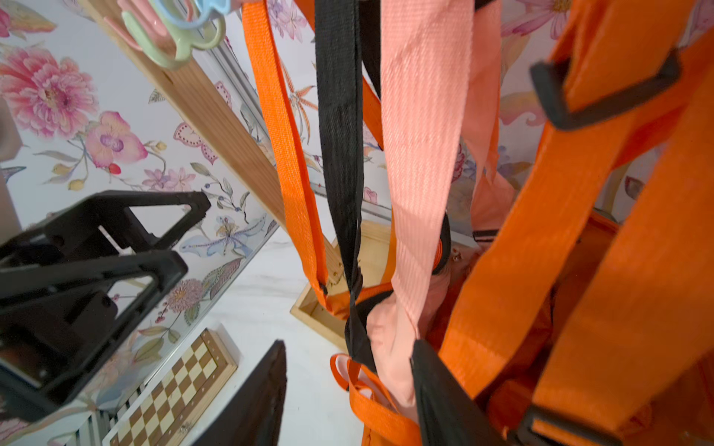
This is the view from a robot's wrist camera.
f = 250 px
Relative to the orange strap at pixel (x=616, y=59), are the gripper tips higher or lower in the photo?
Lower
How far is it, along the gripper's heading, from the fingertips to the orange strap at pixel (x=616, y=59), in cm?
Approximately 0.9 cm
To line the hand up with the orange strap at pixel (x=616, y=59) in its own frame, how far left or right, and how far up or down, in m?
Right: 0.066 m, up: 0.092 m
